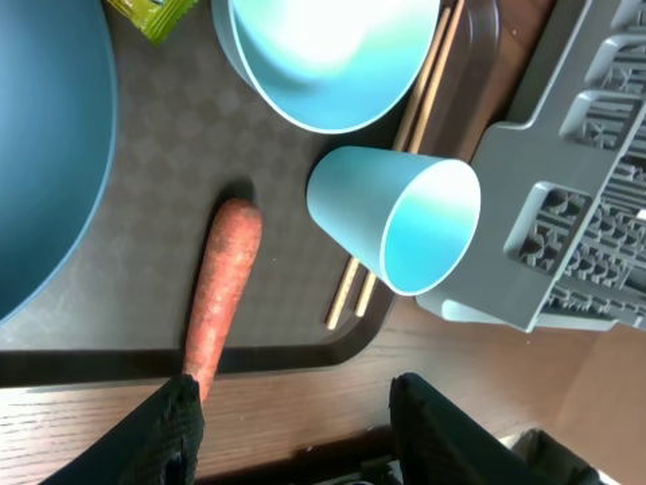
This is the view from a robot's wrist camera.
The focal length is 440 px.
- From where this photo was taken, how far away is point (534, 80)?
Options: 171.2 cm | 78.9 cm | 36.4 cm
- 36.4 cm
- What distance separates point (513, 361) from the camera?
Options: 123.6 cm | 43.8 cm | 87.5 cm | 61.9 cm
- 61.9 cm
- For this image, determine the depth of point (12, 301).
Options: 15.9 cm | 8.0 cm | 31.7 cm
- 15.9 cm
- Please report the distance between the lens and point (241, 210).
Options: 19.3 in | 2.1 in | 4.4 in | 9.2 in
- 9.2 in
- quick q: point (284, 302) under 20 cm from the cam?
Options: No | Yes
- No
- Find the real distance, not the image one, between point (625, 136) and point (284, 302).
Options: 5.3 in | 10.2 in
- 10.2 in
